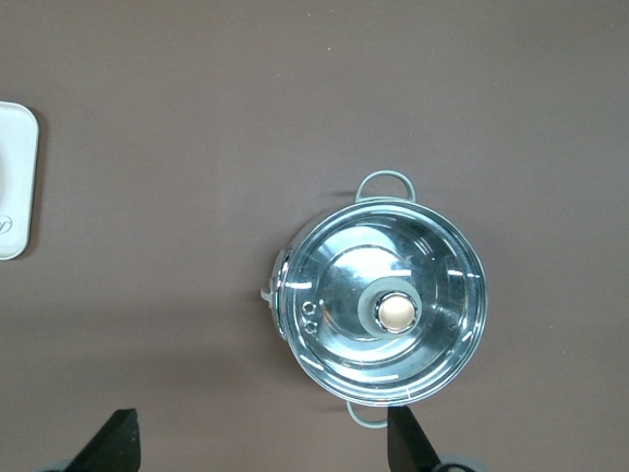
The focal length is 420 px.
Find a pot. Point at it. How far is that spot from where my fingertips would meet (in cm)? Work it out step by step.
Where the fingertips would meet: pixel (263, 414), depth ≈ 16.4 cm
Pot: pixel (377, 298), depth ≈ 44.2 cm
Forward = object depth − fingertip depth = 44.2 − 16.4 = 27.8 cm
Right of the fingertips ≈ 10.1 cm
Down from the fingertips ≈ -2.1 cm
Total distance = √(forward² + right² + down²) = √(27.8² + 10.1² + (-2.1)²) = 29.7 cm
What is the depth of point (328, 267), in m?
0.575
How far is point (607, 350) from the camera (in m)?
0.630
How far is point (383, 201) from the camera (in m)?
0.486
